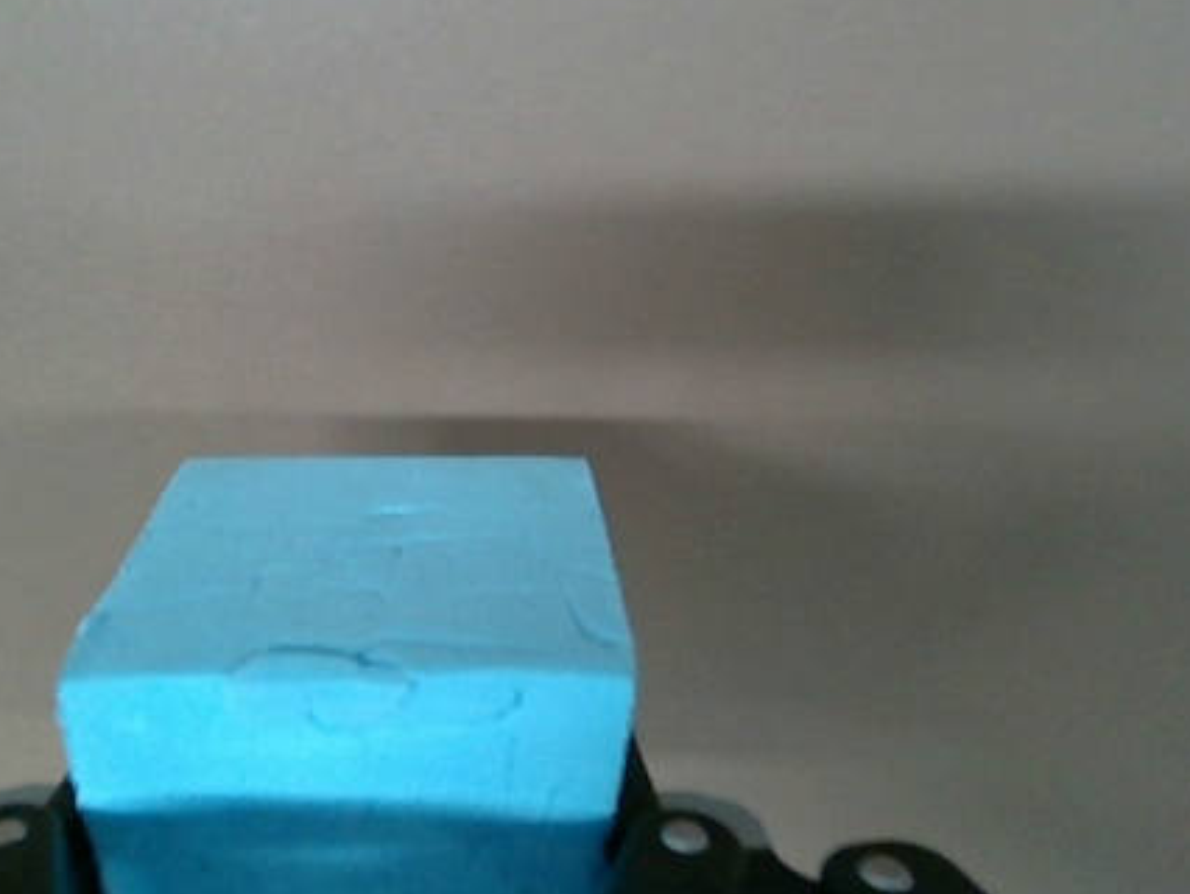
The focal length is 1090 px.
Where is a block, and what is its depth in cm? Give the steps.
Location: (344, 699)
Opposite edges: (65, 731), (629, 731)
Apparent size = 629 − 65 = 564 px
Real size ≈ 6.0 cm
Distance from the camera = focal length × real size / apparent size = 1090 × 6.0 / 564 = 11.6 cm
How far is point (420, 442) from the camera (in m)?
0.23
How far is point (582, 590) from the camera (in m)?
0.13
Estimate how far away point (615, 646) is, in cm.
11.7
